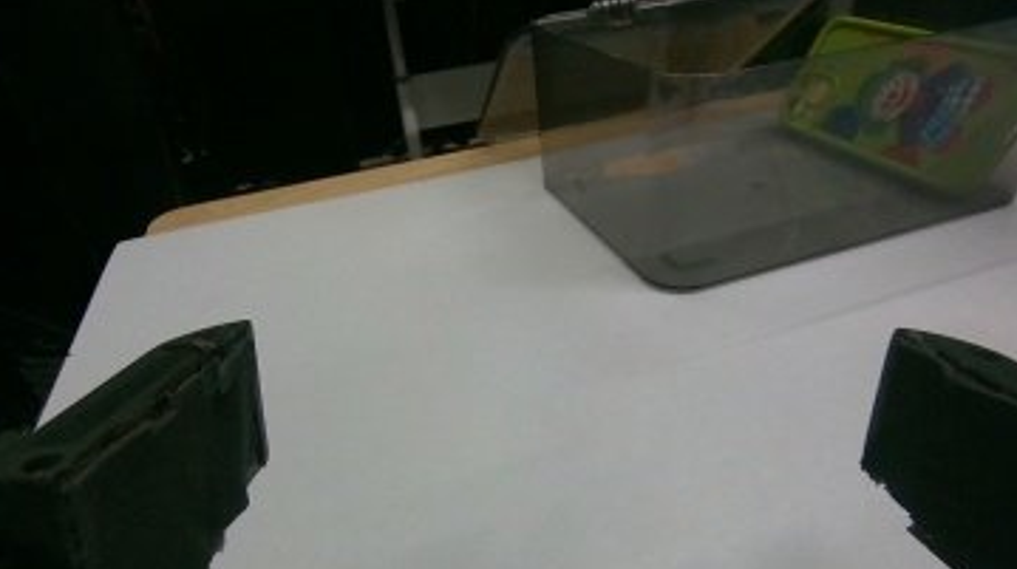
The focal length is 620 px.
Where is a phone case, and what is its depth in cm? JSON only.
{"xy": [922, 100], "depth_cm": 27.0}
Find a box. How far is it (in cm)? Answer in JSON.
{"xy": [783, 120], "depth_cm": 25.1}
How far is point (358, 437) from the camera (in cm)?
23.0
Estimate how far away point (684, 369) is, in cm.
24.5
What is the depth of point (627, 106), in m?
0.268
